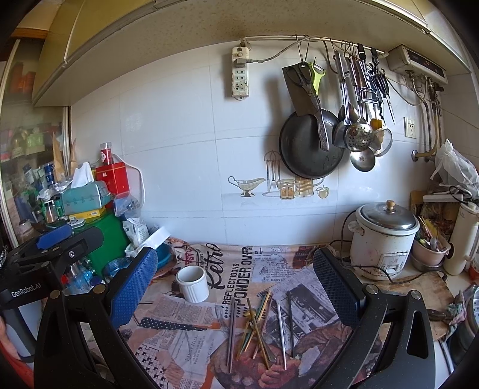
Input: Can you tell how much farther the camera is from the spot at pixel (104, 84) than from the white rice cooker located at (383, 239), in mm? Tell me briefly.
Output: The spot at pixel (104, 84) sits 204 mm further back.
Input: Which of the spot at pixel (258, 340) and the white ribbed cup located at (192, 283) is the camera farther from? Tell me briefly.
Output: The white ribbed cup located at (192, 283) is further away.
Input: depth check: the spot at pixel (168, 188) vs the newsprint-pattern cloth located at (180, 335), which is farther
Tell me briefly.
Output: That's the spot at pixel (168, 188).
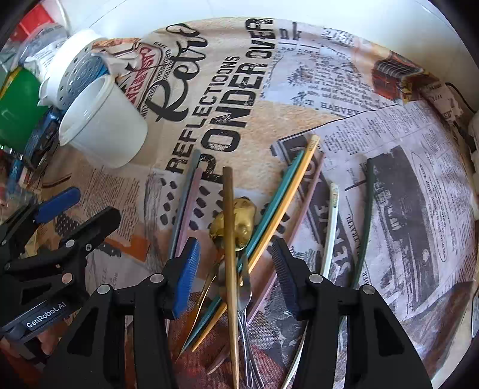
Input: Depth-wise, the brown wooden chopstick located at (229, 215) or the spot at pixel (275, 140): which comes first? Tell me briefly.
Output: That would be the brown wooden chopstick located at (229, 215).
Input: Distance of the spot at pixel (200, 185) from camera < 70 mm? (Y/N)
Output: N.
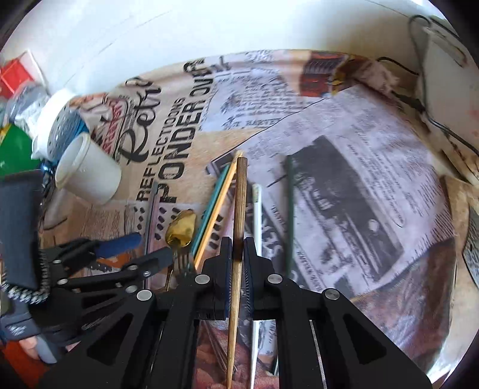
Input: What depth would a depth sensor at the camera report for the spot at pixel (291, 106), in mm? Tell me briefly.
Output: Its depth is about 234 mm.
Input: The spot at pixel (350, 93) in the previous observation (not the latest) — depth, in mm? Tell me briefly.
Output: 169 mm from the camera.
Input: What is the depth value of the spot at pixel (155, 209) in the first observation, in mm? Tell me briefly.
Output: Around 746 mm.
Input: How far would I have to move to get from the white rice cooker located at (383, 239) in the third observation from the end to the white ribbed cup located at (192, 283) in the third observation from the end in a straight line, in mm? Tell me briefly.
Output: Close to 569 mm.
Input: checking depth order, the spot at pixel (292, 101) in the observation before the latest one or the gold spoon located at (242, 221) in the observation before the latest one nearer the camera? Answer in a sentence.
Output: The closer one is the gold spoon located at (242, 221) in the observation before the latest one.
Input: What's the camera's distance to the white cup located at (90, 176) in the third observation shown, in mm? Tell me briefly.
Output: I'd say 199 mm.
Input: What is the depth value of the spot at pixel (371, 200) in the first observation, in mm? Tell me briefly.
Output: Roughly 593 mm from the viewpoint.
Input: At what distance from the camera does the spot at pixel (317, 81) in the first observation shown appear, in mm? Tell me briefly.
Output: 442 mm from the camera.
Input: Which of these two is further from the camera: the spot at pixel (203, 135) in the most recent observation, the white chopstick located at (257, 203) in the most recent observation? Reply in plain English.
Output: The spot at pixel (203, 135) in the most recent observation, by depth.
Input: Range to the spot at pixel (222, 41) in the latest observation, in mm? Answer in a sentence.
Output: The spot at pixel (222, 41) in the latest observation sits about 242 mm away.
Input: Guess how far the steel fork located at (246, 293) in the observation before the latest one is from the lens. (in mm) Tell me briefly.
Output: Maybe 125 mm.
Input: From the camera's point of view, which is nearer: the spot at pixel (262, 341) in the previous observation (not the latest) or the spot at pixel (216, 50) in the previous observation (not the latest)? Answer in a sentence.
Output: The spot at pixel (262, 341) in the previous observation (not the latest) is closer to the camera.
